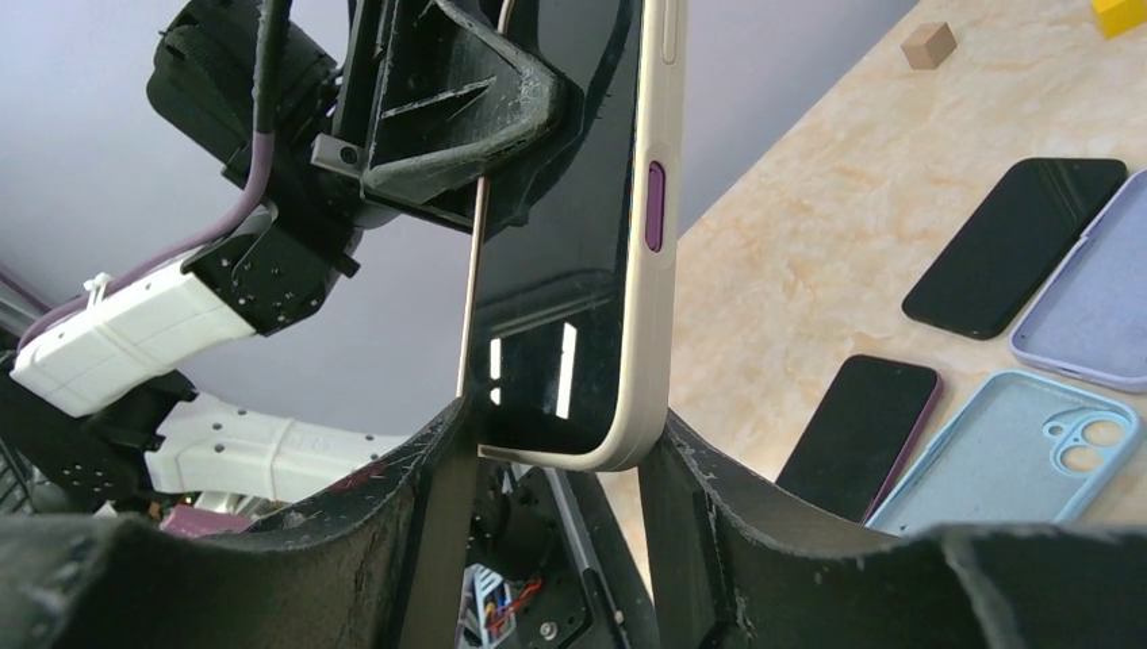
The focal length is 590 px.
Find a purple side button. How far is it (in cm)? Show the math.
Pixel: (656, 206)
Edge pixels: (653, 252), (657, 162)
Size in the image = sqrt((657 - 653)**2 + (252 - 162)**2) = 90 px
Physical size ~ 1.8 cm
Depth = focal length * physical size / size in the image = 590 * 1.8 / 90 = 11.8 cm
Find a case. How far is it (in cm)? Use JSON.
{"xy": [653, 271], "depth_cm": 11.4}
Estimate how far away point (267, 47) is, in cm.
21.7
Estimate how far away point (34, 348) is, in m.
0.363
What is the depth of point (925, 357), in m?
0.394
